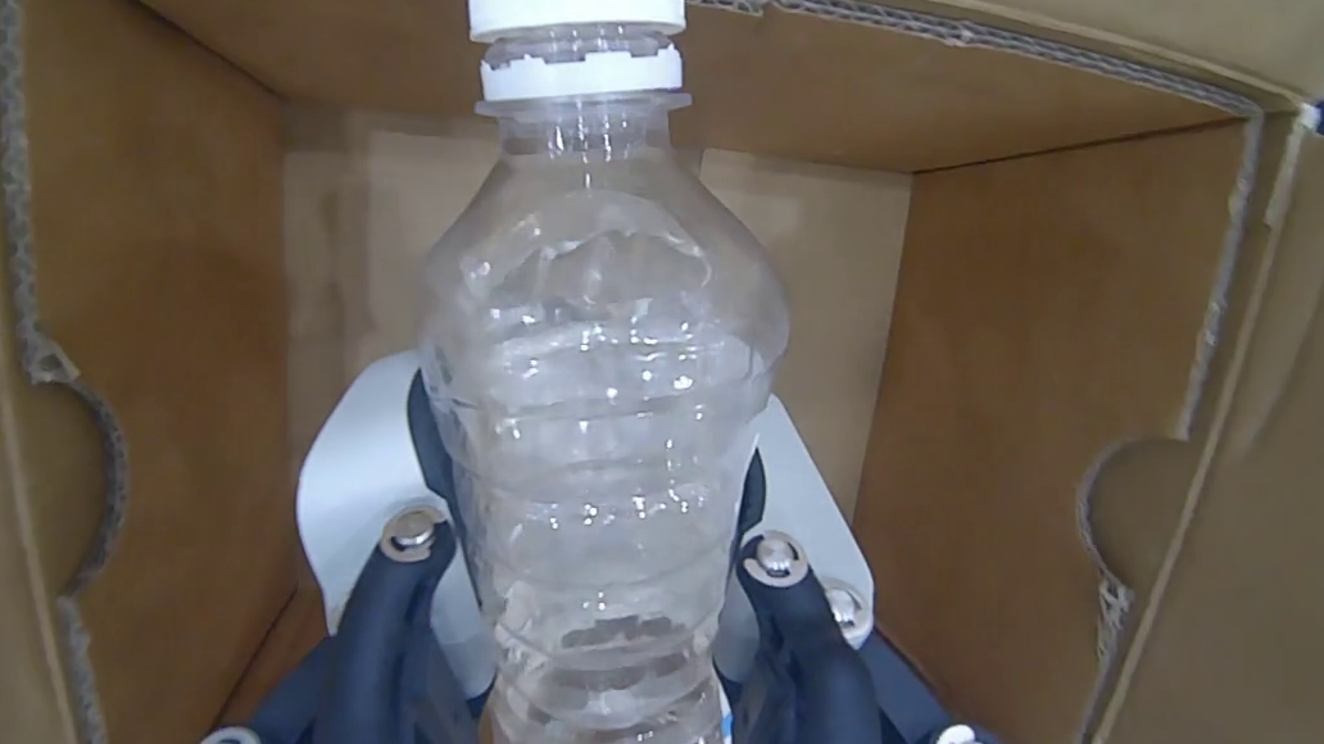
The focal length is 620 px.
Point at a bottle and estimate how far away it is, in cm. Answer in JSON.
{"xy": [602, 320], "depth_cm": 8.7}
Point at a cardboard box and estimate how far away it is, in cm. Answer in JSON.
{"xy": [1132, 429], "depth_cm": 19.1}
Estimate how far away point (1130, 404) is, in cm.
19.1
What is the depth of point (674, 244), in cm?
9.0
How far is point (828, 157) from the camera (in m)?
0.267
